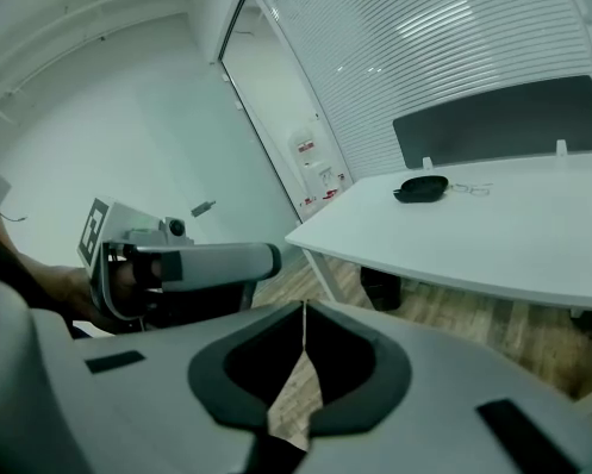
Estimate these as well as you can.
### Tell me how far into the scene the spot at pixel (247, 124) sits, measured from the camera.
Around 143.2 centimeters.

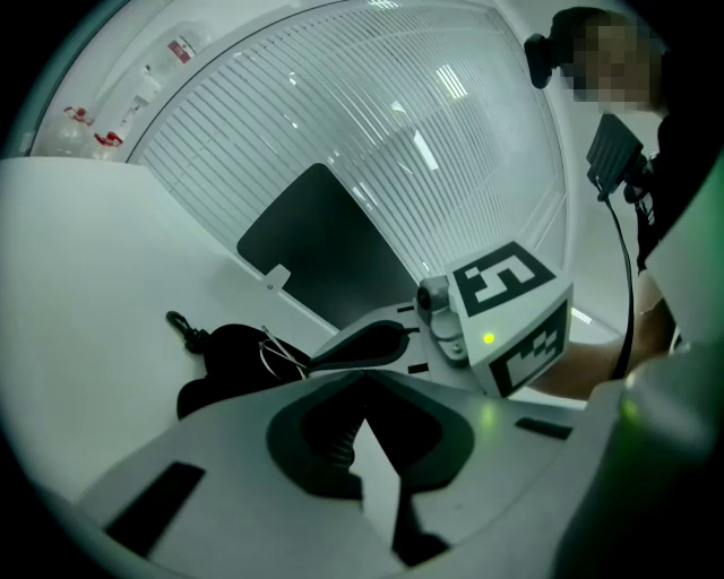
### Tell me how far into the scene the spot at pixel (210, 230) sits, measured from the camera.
Around 26.0 centimeters.

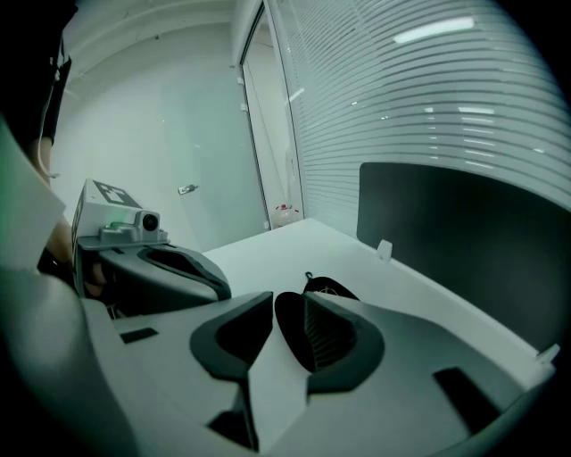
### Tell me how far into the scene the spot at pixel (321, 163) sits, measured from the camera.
Around 46.5 centimeters.

